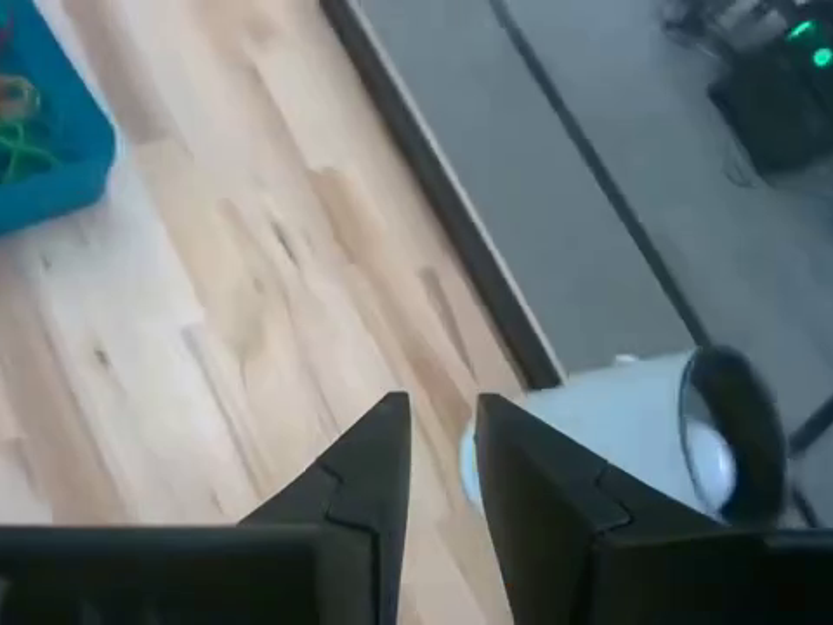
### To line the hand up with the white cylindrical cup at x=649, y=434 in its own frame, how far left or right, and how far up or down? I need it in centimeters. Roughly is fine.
right by 13 centimeters and down by 11 centimeters

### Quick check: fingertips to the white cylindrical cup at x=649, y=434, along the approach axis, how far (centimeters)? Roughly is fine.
roughly 16 centimeters

